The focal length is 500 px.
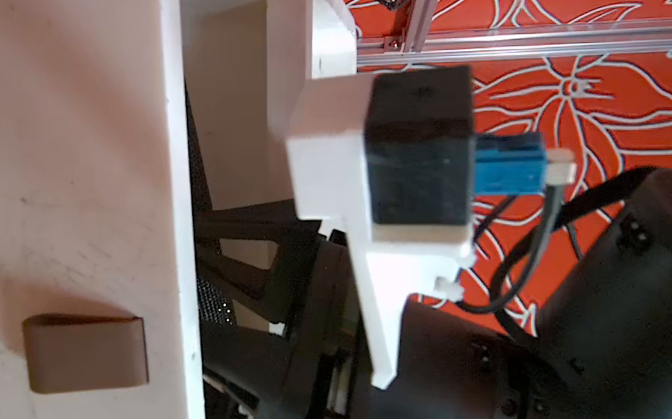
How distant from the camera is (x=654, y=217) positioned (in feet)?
0.596

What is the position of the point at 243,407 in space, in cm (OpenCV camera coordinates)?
(-3.4, 6.8, 17.9)

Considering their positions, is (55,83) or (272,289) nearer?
(55,83)

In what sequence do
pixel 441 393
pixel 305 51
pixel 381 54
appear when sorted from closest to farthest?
pixel 441 393 → pixel 305 51 → pixel 381 54

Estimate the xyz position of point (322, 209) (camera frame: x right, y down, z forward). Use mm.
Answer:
(-5, 0, 140)

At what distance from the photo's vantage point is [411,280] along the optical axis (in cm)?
15.1

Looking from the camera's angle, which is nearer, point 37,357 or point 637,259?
point 37,357

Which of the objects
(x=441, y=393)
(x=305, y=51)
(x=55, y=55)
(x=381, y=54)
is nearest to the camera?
(x=55, y=55)

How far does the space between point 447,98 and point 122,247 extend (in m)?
0.093

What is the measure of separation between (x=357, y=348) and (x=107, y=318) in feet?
0.287

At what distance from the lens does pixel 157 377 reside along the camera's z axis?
13.9 centimetres

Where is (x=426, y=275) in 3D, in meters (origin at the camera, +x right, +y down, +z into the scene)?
(0.024, 0.018, 0.151)

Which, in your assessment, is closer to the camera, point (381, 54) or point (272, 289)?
point (272, 289)

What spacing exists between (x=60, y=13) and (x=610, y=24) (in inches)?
37.20

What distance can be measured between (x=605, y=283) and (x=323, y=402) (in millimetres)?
101

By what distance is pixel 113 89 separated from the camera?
126 mm

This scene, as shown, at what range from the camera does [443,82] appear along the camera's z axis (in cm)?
14.1

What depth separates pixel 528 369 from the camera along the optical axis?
0.208m

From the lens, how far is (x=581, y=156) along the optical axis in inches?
35.25

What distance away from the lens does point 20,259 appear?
0.134m

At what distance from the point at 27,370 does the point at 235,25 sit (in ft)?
0.590

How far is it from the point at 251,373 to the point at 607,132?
33.88 inches

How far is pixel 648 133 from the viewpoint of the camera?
2.952ft
